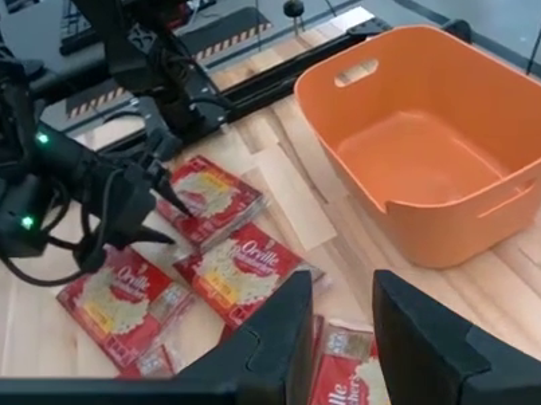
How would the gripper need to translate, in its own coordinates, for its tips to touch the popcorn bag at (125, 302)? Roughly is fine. left by 22 centimeters, then down by 21 centimeters, then forward by 33 centimeters
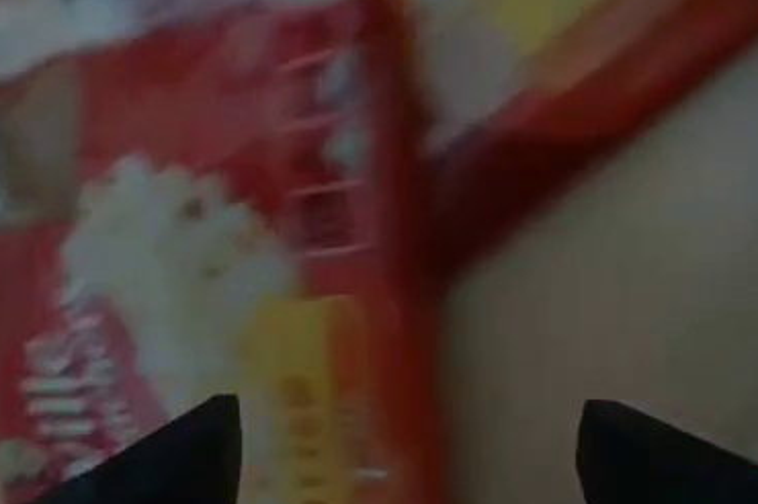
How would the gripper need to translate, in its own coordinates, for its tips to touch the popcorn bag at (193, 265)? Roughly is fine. left by 4 centimeters, then up by 2 centimeters, then forward by 2 centimeters
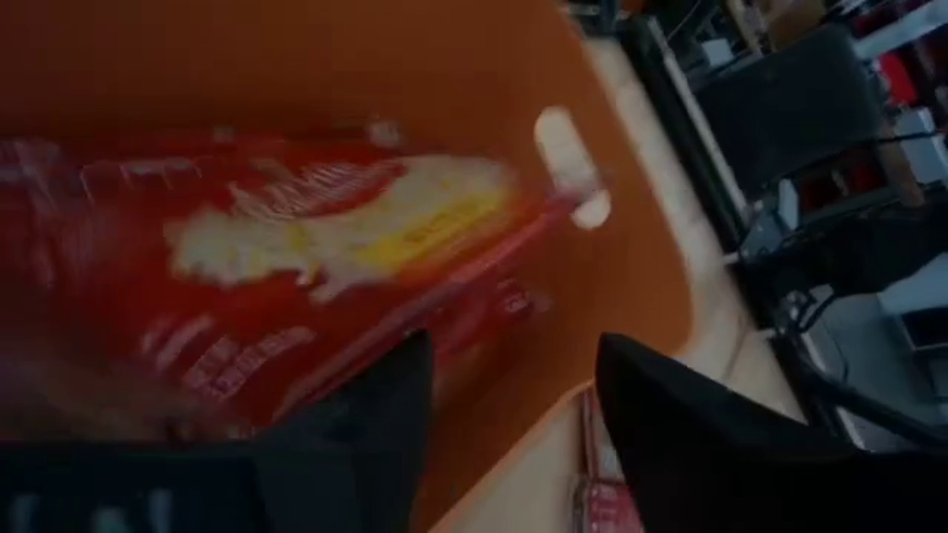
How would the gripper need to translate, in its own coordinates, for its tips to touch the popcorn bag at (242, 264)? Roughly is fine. left by 8 centimeters, then up by 1 centimeter, then forward by 4 centimeters
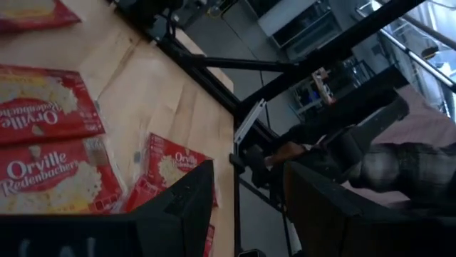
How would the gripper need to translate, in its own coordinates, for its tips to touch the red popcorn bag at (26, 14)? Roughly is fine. left by 30 centimeters, then up by 10 centimeters, then forward by 27 centimeters
